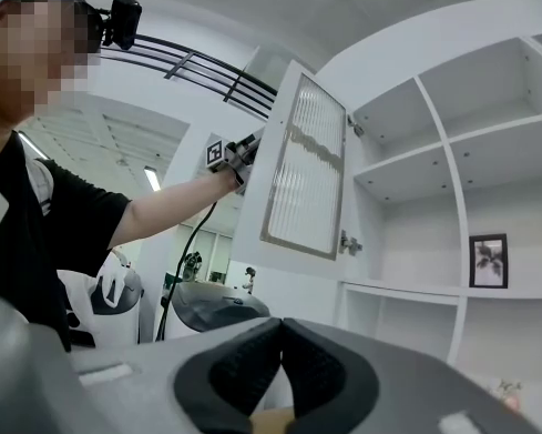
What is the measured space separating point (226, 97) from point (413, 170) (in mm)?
2320

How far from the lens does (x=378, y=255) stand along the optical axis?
19.95 inches

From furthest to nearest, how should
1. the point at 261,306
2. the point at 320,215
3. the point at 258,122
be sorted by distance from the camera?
the point at 258,122 → the point at 261,306 → the point at 320,215

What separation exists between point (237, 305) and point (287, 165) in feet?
1.99

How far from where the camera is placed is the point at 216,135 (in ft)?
5.05

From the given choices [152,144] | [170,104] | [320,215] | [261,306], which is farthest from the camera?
[152,144]

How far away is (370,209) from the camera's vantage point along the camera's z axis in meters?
0.52

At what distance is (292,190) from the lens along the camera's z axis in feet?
1.22

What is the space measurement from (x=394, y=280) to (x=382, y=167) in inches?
14.83

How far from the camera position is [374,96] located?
48.6cm

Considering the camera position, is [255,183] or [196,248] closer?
[255,183]

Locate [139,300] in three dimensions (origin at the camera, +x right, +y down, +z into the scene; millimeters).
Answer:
(-644, 381, 635)

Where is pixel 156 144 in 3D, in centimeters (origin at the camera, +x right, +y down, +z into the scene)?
(-167.9, -108.7, 216.3)

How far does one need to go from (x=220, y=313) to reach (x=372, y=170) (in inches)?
30.07

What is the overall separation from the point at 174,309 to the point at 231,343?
76.3 centimetres

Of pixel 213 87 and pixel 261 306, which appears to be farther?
pixel 213 87

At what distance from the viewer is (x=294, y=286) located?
0.88 meters

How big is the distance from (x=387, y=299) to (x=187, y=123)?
6.342 feet

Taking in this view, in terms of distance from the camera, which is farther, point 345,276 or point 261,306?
point 261,306

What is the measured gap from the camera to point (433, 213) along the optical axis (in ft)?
1.34

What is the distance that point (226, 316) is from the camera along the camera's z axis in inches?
24.21

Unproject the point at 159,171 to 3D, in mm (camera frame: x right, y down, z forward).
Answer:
(-2105, -887, 2849)

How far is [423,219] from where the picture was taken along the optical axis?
43.6 centimetres
